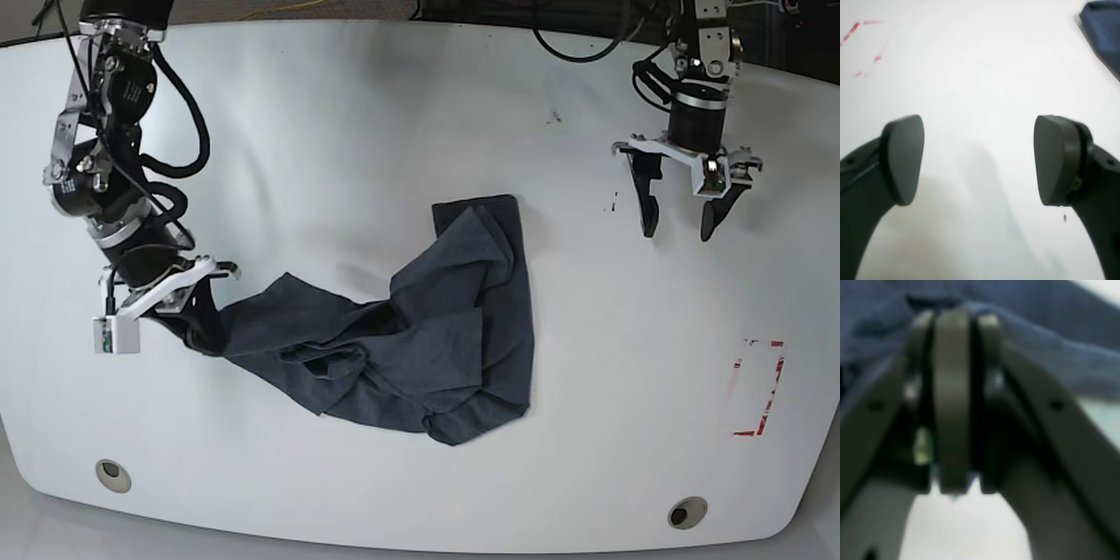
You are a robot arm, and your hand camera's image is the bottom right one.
Which has the lower depth value, pixel 946,428 or pixel 1006,511?
Answer: Pixel 946,428
Distance of pixel 862,483 relative to pixel 1055,393?
Answer: 4.2 cm
what depth is pixel 1056,405 at
Answer: 8.6 cm
How far does the camera sit from pixel 862,483?
Answer: 6.7 cm
How far from pixel 1056,405 is pixel 946,428?
Answer: 2.5 cm
Depth estimate for pixel 940,442, please.
Answer: 9.7 cm
